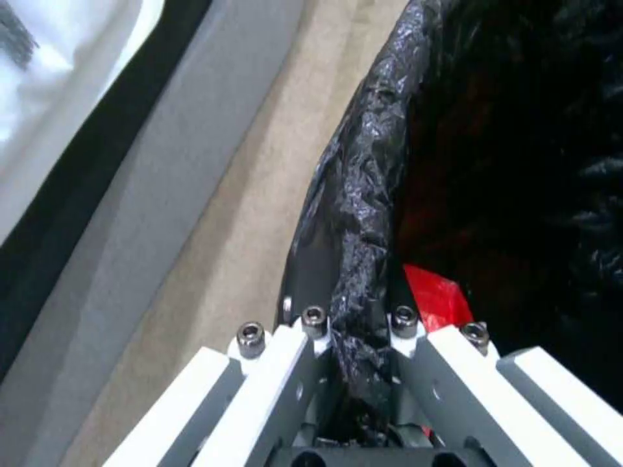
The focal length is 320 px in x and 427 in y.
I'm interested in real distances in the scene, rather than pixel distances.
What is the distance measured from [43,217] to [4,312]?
0.068 meters

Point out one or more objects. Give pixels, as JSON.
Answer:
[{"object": "crinkly liner", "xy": [363, 214]}]

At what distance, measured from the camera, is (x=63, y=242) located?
320 mm

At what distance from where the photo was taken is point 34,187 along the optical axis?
26.5 cm

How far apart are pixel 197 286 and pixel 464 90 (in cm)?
45.7

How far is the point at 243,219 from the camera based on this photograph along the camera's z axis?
553 mm

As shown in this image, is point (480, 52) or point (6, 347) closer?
point (480, 52)

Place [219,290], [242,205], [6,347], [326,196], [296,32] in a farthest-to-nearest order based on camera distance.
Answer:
[296,32] > [242,205] > [219,290] > [6,347] > [326,196]

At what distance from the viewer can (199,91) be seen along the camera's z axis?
19.20 inches

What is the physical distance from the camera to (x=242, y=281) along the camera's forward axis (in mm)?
505

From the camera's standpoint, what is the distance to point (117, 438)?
444mm

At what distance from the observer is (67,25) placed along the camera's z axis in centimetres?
23.9

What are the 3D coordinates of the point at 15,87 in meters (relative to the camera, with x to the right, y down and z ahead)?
(-0.208, -0.078, 0.219)

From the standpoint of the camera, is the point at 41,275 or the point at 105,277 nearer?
the point at 41,275

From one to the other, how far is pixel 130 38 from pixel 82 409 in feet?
1.278

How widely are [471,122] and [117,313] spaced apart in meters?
0.487

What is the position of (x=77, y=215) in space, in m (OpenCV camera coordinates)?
(-0.247, -0.017, 0.329)

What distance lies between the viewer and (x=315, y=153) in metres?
0.584
